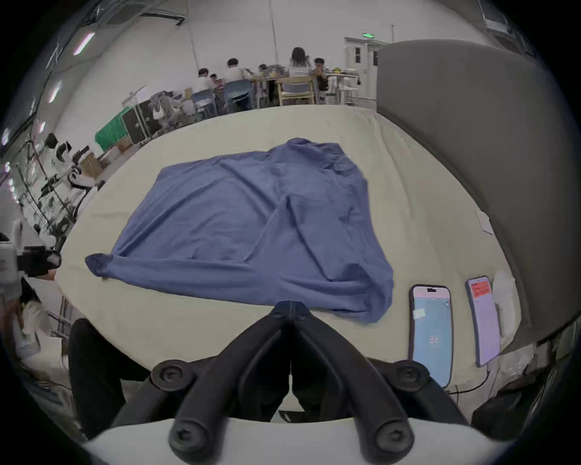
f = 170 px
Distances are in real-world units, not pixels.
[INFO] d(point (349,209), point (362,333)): 8.6 in
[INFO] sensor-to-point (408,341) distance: 6.7 in
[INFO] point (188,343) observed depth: 7.5 in
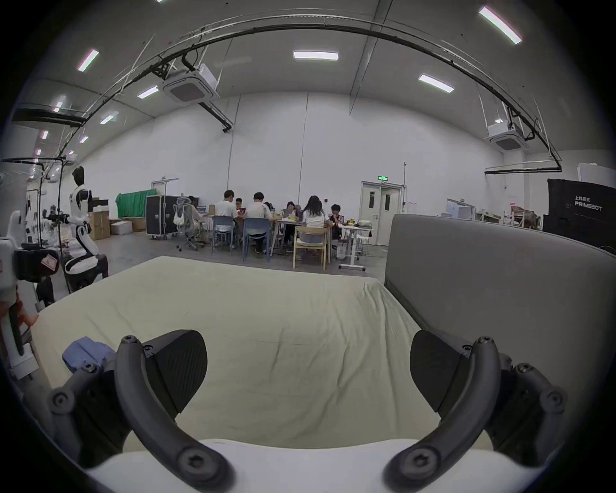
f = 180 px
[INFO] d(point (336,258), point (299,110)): 210.6 in
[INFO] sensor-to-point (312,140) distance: 217.9 in
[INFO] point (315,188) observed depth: 230.8 in
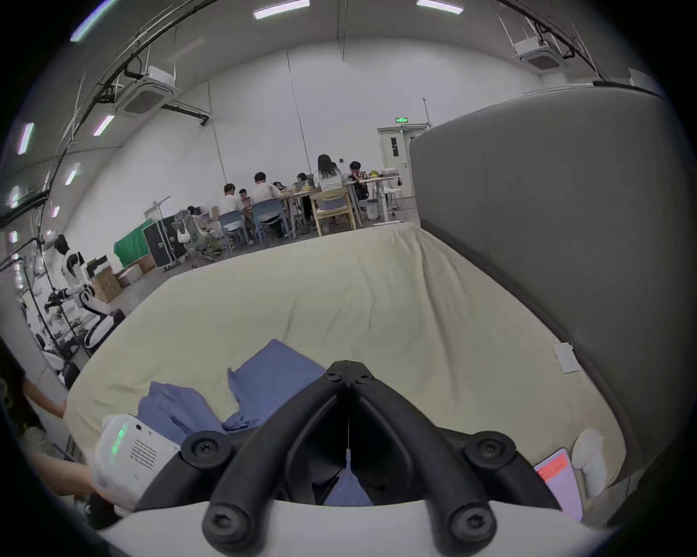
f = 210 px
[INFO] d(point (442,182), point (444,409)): 32.0 in
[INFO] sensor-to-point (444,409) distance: 10.6 in
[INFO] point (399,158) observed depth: 208.2 in
